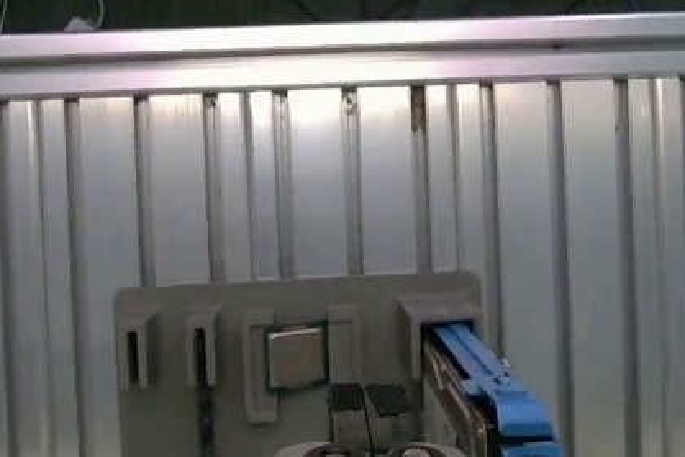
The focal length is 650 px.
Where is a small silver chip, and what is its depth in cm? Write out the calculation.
Pixel: (292, 354)
Opposite edges: (296, 326), (296, 389)
Span in the image = 389 - 326 = 63 px
Real span: about 3.5 cm
Depth = focal length * real span / span in the image = 650 * 3.5 / 63 = 36.1 cm
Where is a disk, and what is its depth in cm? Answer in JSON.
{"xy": [482, 395], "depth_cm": 23.9}
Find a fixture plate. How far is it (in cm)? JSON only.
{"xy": [177, 434], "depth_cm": 36.4}
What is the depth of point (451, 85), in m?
0.382
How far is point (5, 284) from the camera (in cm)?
37.3
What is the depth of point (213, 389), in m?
0.366
